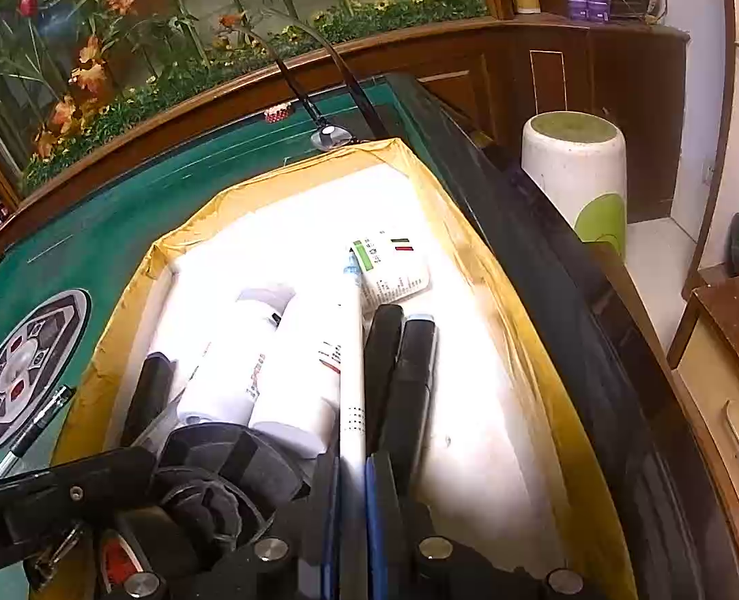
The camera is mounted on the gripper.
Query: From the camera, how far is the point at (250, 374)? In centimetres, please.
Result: about 15.8 cm
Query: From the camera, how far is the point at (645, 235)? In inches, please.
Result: about 49.7 in
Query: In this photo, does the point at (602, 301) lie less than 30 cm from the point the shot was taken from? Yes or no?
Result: yes
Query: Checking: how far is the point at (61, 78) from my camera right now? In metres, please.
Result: about 0.977 m
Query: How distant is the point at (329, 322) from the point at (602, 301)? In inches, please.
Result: about 5.0 in
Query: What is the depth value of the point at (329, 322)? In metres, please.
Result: about 0.161 m
